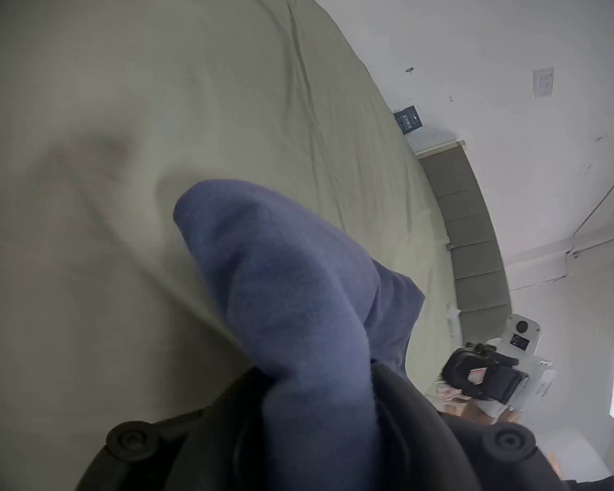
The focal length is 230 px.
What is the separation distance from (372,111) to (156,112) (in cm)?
55.5

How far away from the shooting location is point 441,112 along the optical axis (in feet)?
3.404

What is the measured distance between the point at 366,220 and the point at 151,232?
24.9 cm

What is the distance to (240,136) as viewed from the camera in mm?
140

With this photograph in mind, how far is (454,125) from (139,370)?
1.591 m

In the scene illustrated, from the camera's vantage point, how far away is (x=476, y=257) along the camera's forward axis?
0.951 m

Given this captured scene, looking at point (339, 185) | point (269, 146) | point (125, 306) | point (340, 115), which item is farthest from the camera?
point (340, 115)

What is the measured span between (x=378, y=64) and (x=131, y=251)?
117.9 centimetres

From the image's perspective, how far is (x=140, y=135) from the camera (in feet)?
0.281

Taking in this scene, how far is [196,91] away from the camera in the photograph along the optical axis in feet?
0.373

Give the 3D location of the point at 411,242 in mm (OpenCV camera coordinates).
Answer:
(233, -8, 490)

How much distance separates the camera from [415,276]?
45.7 centimetres

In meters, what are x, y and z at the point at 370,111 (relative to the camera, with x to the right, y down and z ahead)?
(0.146, -0.323, 0.490)

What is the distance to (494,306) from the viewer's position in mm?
836

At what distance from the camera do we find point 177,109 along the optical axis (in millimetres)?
103

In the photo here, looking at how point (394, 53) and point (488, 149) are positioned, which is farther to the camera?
point (488, 149)

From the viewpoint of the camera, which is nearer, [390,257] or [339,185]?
[339,185]

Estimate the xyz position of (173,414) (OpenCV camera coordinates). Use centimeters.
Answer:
(-5.7, 7.0, 7.2)

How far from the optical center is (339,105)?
0.314 metres

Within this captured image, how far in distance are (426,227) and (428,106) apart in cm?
80.0

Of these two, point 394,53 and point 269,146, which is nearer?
point 269,146

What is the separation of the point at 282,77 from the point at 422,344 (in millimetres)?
530

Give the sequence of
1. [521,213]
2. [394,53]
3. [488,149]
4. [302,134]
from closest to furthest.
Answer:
[302,134] → [394,53] → [488,149] → [521,213]
